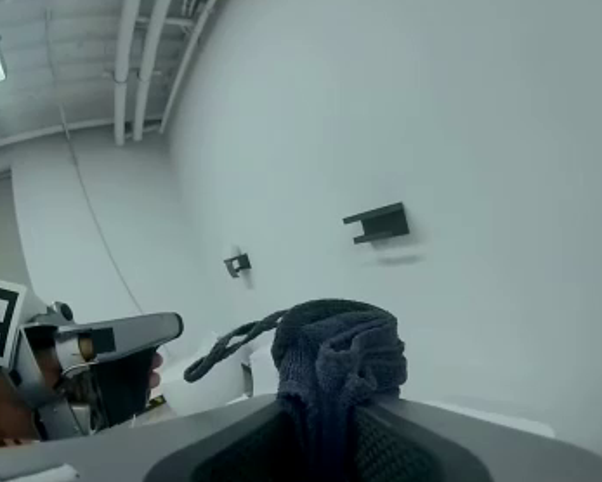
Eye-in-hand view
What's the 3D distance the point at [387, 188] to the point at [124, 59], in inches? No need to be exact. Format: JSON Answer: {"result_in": 74}
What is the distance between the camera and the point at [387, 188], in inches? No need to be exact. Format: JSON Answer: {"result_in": 30}
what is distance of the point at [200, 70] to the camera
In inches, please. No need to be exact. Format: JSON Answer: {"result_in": 64}
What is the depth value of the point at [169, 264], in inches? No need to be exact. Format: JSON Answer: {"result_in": 97}
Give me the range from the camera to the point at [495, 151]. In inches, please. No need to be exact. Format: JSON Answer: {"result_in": 20}
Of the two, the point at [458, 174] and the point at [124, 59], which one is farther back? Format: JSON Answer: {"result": "point at [124, 59]"}
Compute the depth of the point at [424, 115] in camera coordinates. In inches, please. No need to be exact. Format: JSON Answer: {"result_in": 25}
